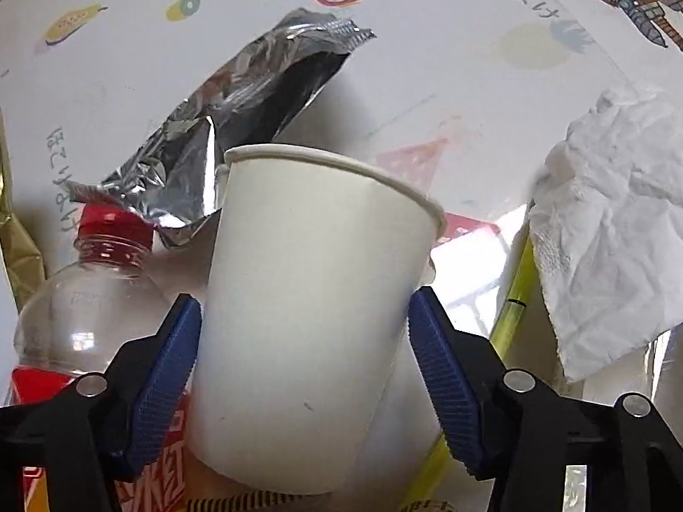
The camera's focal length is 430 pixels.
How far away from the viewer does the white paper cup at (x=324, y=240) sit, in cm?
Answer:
10.0 cm.
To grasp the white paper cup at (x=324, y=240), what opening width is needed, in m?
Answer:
0.053 m.
